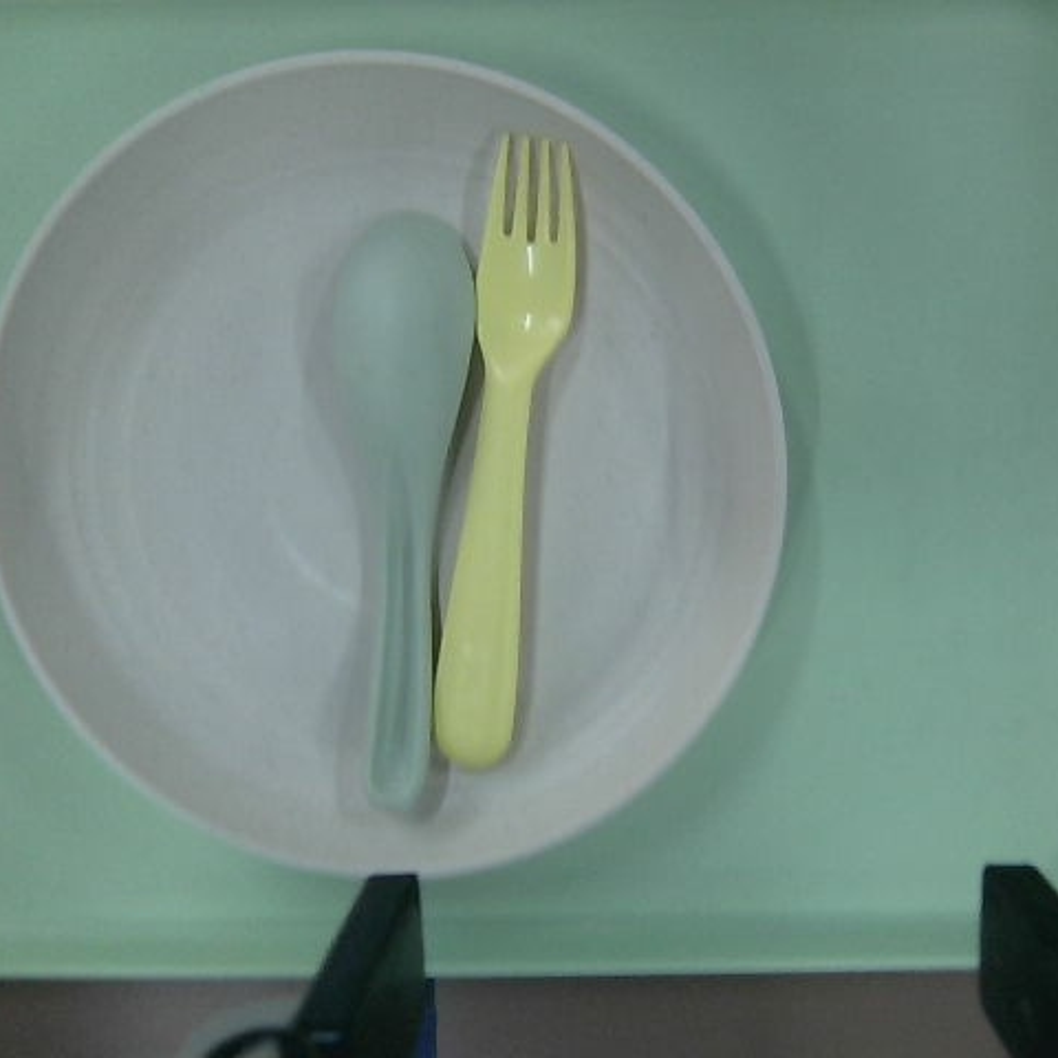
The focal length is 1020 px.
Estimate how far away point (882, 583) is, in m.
0.283
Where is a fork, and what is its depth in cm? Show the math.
Location: (530, 241)
Opposite edges: (476, 769), (541, 139)
Size in the image = √((541 − 476)² + (769 − 139)²) = 633 px
Physical size ≈ 16.7 cm
Distance = focal length × physical size / size in the image = 1020 × 16.7 / 633 = 26.9 cm
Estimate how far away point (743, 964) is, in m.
0.283
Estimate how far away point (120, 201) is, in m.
0.252
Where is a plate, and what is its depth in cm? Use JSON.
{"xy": [170, 527], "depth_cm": 27.9}
